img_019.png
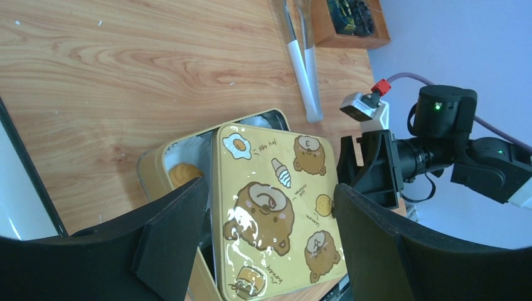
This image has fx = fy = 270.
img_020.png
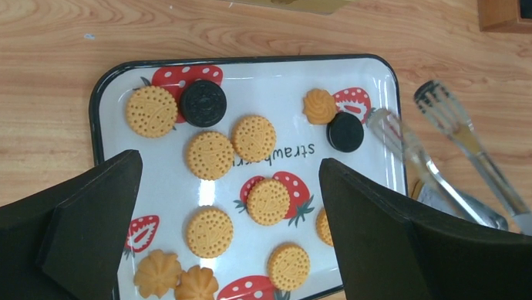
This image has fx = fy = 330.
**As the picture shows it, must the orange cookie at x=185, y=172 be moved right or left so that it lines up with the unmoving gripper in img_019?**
right

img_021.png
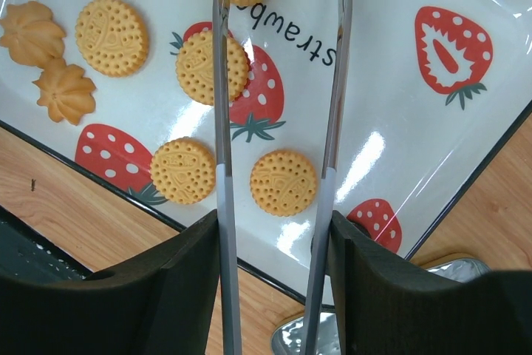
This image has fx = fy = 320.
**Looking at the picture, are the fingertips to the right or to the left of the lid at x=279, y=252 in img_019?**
left

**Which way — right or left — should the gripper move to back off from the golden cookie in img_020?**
right

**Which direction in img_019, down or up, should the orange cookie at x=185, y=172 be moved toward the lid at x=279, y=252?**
down

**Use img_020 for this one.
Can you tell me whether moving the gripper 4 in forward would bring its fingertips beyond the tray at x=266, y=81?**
no

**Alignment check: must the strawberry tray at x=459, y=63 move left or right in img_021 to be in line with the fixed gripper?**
left

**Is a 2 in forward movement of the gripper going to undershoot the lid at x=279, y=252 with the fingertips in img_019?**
no

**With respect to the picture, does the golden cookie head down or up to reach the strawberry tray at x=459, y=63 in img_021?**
up

